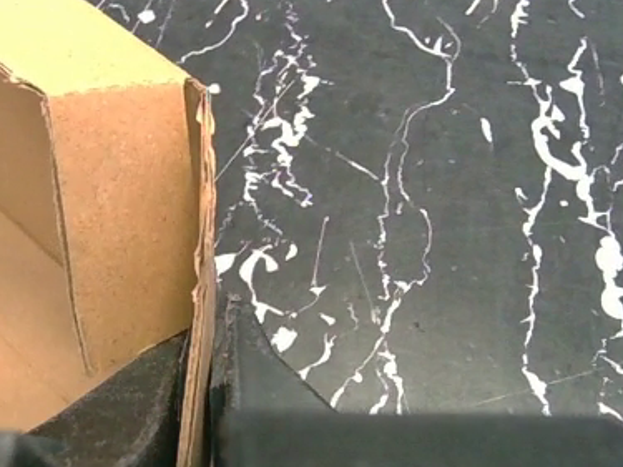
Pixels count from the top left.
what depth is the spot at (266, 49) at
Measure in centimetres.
28.4
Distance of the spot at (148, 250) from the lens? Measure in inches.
4.8
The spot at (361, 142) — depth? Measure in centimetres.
26.4
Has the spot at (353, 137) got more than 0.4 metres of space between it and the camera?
no
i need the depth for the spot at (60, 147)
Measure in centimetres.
10.5
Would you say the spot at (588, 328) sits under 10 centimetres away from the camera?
no
